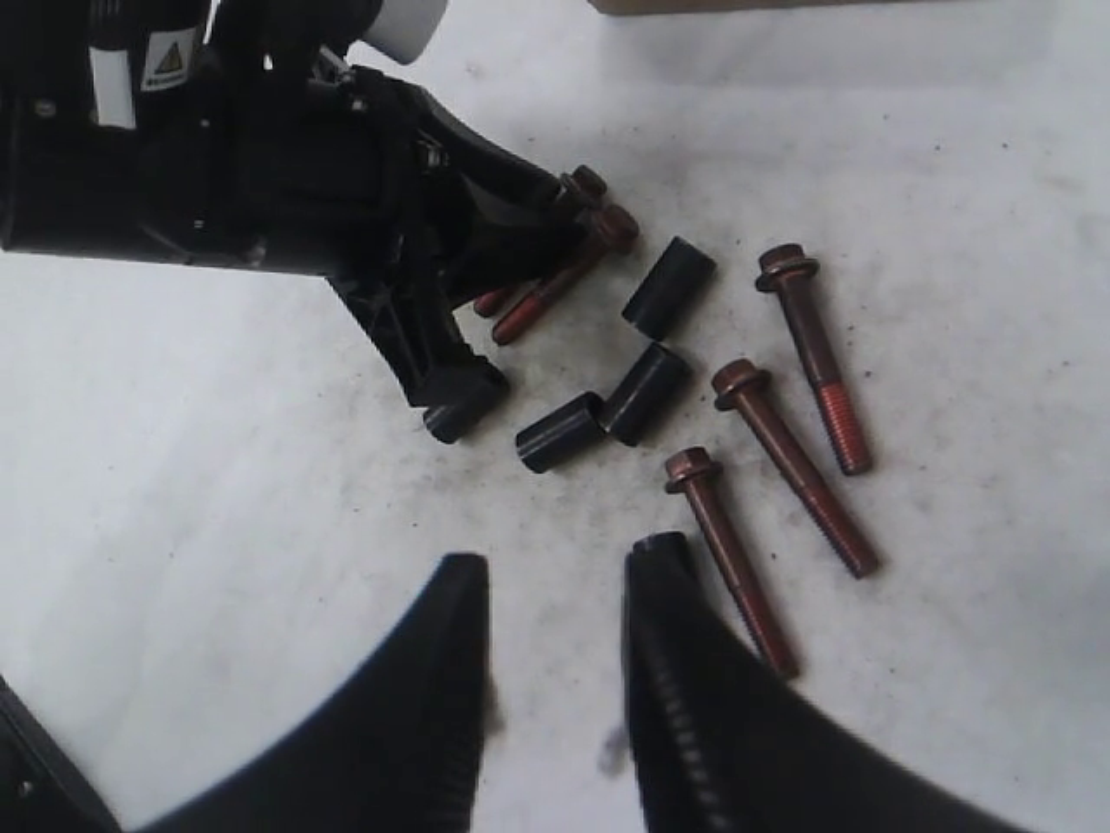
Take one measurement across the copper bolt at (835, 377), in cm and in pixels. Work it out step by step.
Actual size ≈ 7.0 cm
Endpoints: (775, 248), (872, 456)
Size in the image = √((872 - 775)² + (456 - 248)²) = 230 px
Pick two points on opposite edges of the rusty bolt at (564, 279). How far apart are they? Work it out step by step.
Actual size ≈ 7.4 cm
Endpoints: (499, 345), (629, 215)
Size in the image = √((629 - 499)² + (345 - 215)²) = 184 px
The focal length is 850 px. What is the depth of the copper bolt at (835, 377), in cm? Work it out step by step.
Distance = focal length × actual size / size in the image = 850 × 7.0 / 230 = 25.9 cm
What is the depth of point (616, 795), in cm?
27.6
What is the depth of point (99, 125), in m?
0.209
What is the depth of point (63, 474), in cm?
53.3
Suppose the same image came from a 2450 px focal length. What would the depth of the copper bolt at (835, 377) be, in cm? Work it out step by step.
Distance = focal length × actual size / size in the image = 2450 × 7.0 / 230 = 74.6 cm
